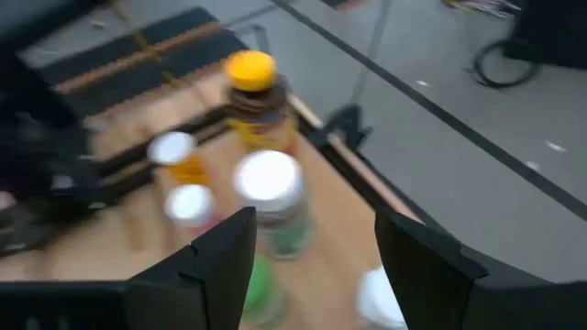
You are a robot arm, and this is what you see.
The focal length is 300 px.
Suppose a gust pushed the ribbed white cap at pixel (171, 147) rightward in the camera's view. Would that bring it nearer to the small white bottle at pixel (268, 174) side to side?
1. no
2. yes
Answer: 2. yes
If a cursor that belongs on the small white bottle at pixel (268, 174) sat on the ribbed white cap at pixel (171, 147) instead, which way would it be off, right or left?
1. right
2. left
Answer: 2. left
